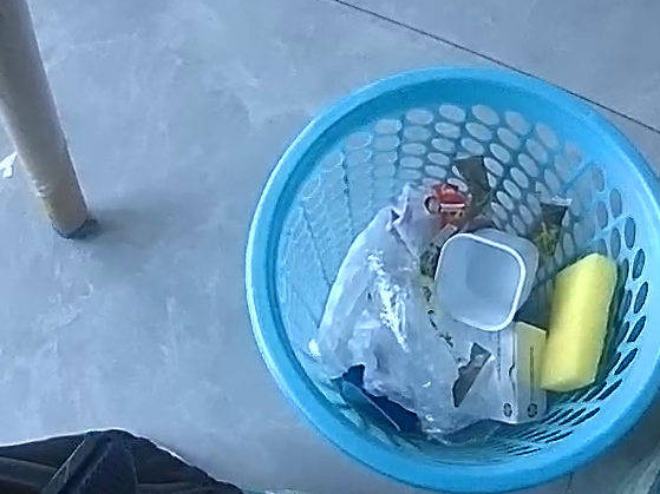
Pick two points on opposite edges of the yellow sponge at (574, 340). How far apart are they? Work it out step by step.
True span ≈ 9.8 cm
Edges: (566, 392), (589, 254)
Span in pixels = √((589 - 566)² + (392 - 254)²) = 140 px
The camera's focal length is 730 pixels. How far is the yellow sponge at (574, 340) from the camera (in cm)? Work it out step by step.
Depth = focal length · true span / span in pixels = 730 · 9.8 / 140 = 51.1 cm
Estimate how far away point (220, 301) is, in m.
0.65
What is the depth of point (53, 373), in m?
0.60
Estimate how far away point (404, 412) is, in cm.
54.6
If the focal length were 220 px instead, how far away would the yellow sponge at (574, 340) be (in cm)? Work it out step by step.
Depth = focal length · true span / span in pixels = 220 · 9.8 / 140 = 15.4 cm
